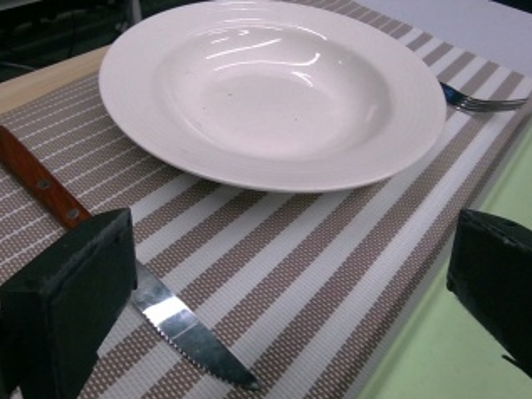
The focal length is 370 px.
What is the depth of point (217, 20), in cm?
27.0
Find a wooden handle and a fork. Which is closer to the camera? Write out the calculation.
Wooden handle: pixel (29, 171), depth ≈ 19.1 cm
Fork: pixel (482, 103), depth ≈ 28.1 cm
Comparison: 19.1 < 28.1
Closer: wooden handle
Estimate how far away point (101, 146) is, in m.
0.22
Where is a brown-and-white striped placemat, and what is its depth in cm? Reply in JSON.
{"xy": [306, 243], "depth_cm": 18.6}
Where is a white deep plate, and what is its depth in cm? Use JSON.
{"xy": [274, 89], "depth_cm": 25.9}
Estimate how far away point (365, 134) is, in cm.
22.0
